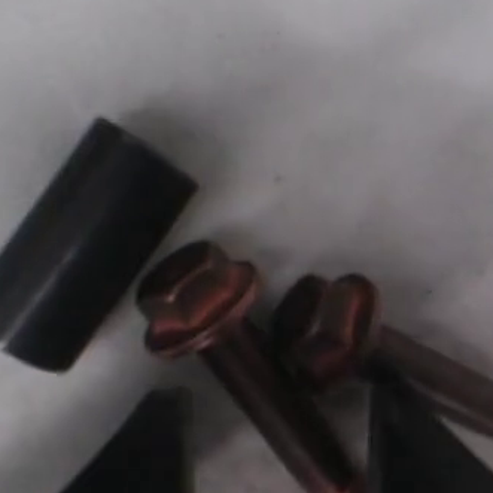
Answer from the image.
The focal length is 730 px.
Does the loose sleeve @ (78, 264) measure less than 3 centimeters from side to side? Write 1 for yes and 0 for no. 1
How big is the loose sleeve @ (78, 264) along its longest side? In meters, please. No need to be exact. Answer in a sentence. Measured end to end, the loose sleeve @ (78, 264) is approximately 0.03 meters.
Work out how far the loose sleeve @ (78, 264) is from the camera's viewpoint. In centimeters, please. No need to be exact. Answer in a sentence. The loose sleeve @ (78, 264) has a depth from the camera of 10 centimeters.
